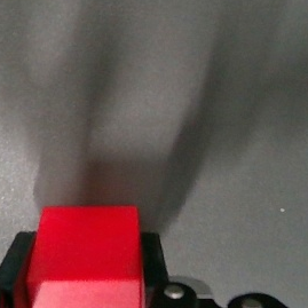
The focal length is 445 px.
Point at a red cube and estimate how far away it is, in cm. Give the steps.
Location: (85, 284)
Edges: (26, 281), (143, 279)
Apparent size = √((143 − 26)² + (281 − 279)²) = 117 px
Actual size ≈ 3.5 cm
Depth = focal length × actual size ÷ apparent size = 445 × 3.5 ÷ 117 = 13.3 cm
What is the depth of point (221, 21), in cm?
13.3
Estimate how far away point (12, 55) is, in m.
0.138
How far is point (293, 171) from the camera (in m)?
0.156
